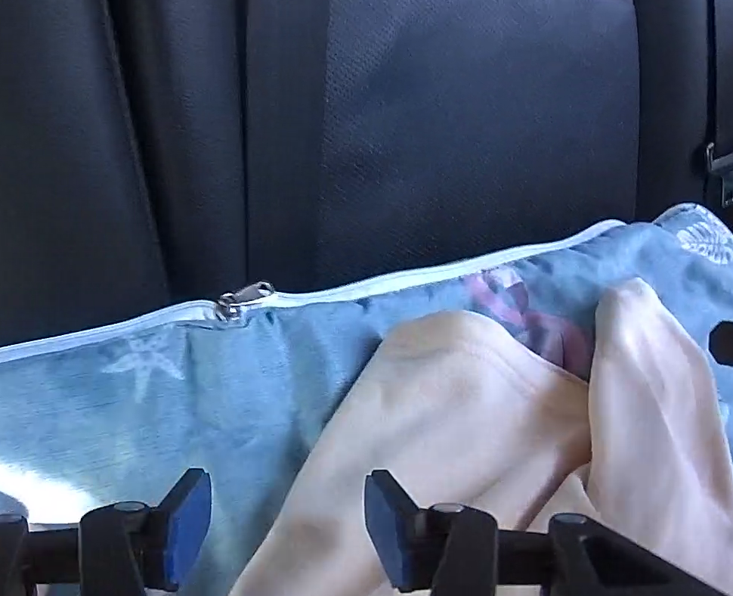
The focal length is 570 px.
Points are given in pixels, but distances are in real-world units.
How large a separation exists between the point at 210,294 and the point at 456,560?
7.84 inches

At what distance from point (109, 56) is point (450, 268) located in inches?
7.85

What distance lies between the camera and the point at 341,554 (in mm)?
155

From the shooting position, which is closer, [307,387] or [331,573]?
[331,573]

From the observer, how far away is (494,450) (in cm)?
19.7

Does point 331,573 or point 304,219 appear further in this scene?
point 304,219

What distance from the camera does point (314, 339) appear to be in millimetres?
235

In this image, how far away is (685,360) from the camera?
22.0cm

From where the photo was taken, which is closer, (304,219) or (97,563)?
(97,563)

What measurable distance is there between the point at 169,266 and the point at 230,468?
3.80 inches

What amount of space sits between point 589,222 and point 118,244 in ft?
1.14

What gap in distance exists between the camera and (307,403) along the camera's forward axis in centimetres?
21.8

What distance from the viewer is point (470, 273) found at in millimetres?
304

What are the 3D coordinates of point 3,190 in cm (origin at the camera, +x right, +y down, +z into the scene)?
(-13.2, -4.3, 17.4)

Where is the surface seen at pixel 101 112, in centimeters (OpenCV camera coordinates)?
(-9.7, -7.2, 18.7)

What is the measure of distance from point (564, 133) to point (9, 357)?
14.26 inches

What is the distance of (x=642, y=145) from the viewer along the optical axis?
1.373ft

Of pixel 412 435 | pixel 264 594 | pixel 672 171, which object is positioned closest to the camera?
pixel 264 594

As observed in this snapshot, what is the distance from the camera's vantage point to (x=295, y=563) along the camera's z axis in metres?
0.15

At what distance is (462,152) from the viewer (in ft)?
1.10

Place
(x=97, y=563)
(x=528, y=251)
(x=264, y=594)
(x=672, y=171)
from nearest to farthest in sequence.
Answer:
(x=97, y=563) → (x=264, y=594) → (x=528, y=251) → (x=672, y=171)

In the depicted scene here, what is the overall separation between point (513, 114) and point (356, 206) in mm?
127

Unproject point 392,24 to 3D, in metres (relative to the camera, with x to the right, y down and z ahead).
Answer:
(0.018, -0.146, 0.275)
